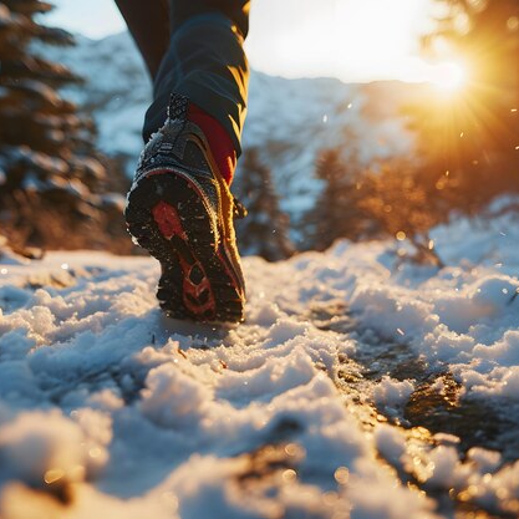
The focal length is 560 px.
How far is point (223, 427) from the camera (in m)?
0.426
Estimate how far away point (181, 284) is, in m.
0.674
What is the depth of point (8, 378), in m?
0.443
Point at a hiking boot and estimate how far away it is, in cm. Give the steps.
Position in the image: (188, 222)
Opposite edges: (173, 95), (208, 321)
Apparent size = sqrt((208 - 173)^2 + (321 - 95)^2) = 229 px
Actual size ≈ 26.0 cm
Depth = focal length * actual size / apparent size = 560 * 26.0 / 229 = 63.6 cm
